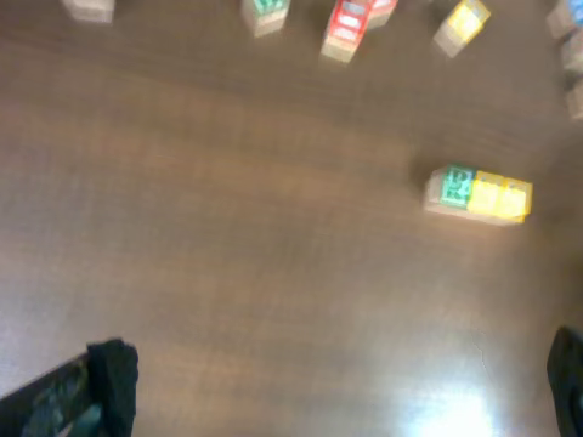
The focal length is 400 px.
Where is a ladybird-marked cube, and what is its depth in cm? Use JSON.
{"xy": [460, 28], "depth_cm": 38.9}
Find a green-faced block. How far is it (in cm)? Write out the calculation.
Position in the image: (458, 177)
Endpoints: (453, 205), (461, 167)
Apparent size = √((461 - 453)² + (205 - 167)²) = 39 px
Physical size ≈ 3.7 cm
Distance = focal length · physical size / apparent size = 400 · 3.7 / 39 = 37.9 cm
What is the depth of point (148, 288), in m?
0.319
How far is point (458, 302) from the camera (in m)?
0.383
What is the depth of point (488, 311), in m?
0.389
